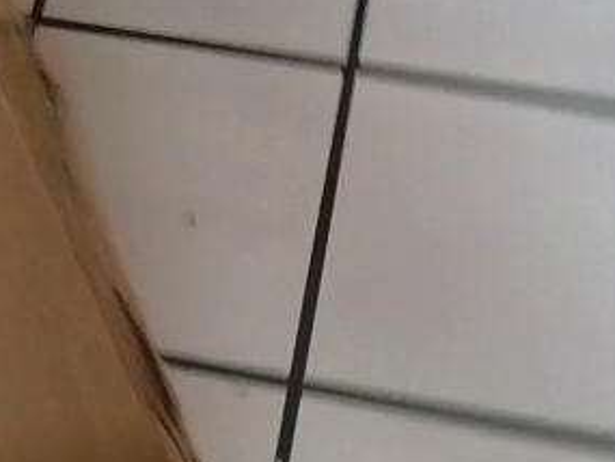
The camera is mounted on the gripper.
Looking at this photo, is pixel column 178, row 35 or pixel column 264, row 340 farther from where the picture was taken? Answer: pixel column 178, row 35
What's the range from the camera to pixel column 251, row 128? Measure in inches. Digits only. Answer: 10.0
Would you say pixel column 46, row 391 or pixel column 342, row 91 is farther from the camera? Answer: pixel column 342, row 91
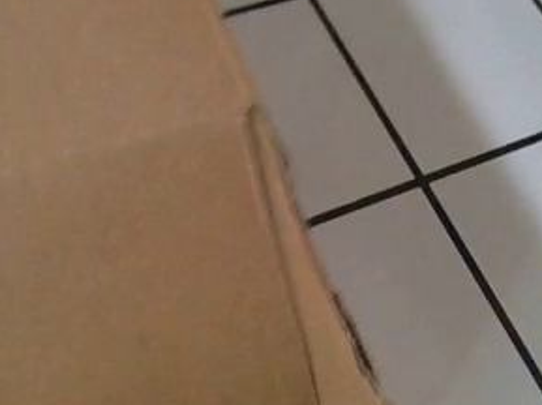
Looking at this photo, is pixel column 334, row 231 or pixel column 25, row 164 farther from where the picture was taken? Answer: pixel column 334, row 231
What's the range from the camera to pixel column 74, row 334? Measure in inches. Digits only. Answer: 4.1
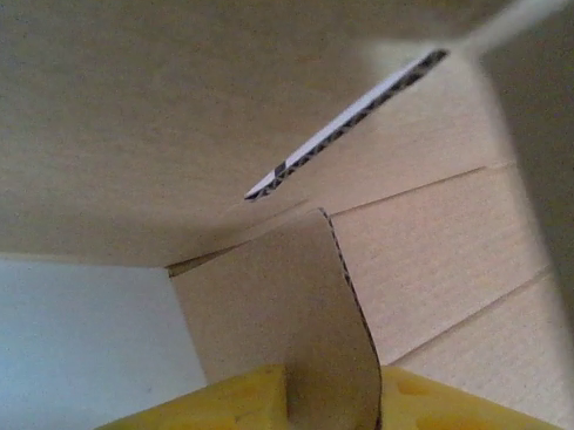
What's the range from the camera to pixel column 159, row 347? Measure in inches. Digits only. Answer: 4.3
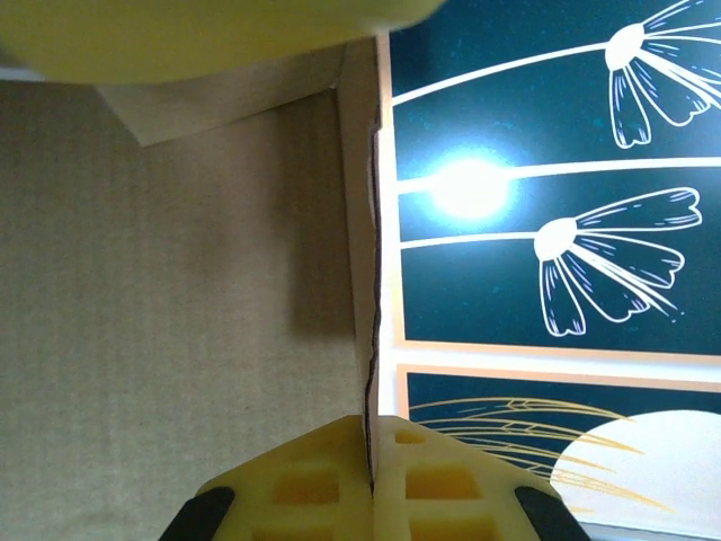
What's the range from the camera to pixel column 604, row 363? Measure in inches. Digits only. Answer: 16.9
